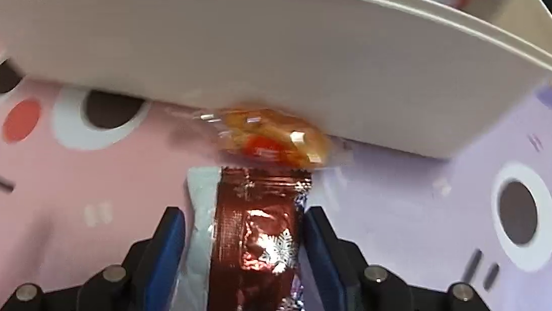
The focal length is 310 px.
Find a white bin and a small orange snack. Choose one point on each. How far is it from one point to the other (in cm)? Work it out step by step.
White bin: pixel (380, 65), depth ≈ 9.2 cm
Small orange snack: pixel (271, 136), depth ≈ 12.5 cm
Gap in the image plane ≈ 4.1 cm
Depth gap = 12.5 - 9.2 = 3.3 cm
Straight-line distance = √(gap in the image plane² + depth gap²) = √(4.1² + 3.3²) = 5.3 cm
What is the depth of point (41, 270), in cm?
11.1
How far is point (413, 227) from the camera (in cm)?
11.8
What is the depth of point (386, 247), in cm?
11.4
